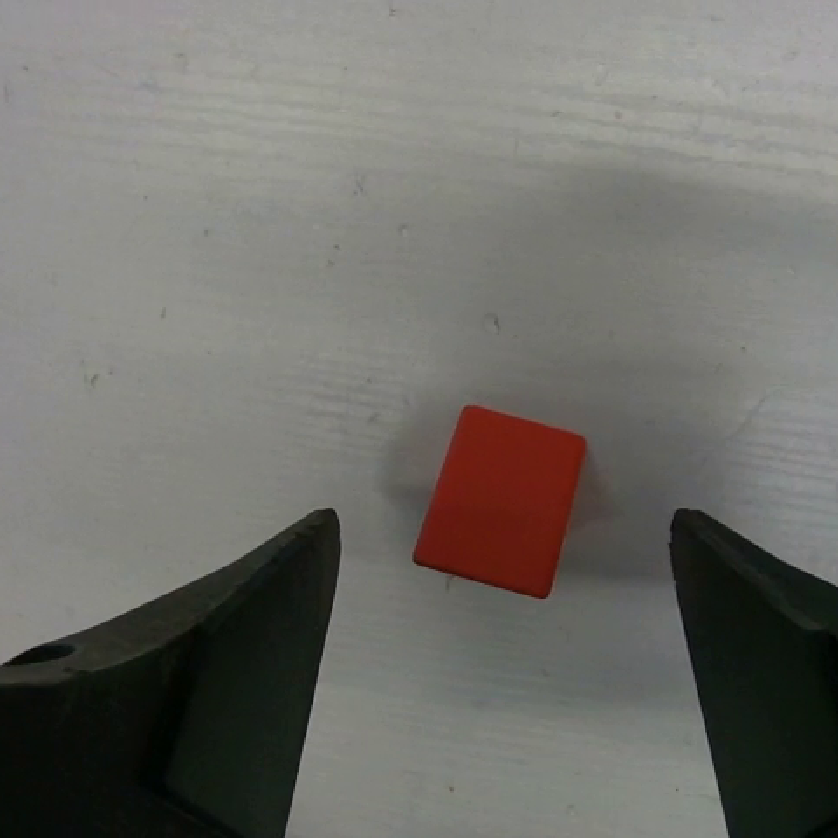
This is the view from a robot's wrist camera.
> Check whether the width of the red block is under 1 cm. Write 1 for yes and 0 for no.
0
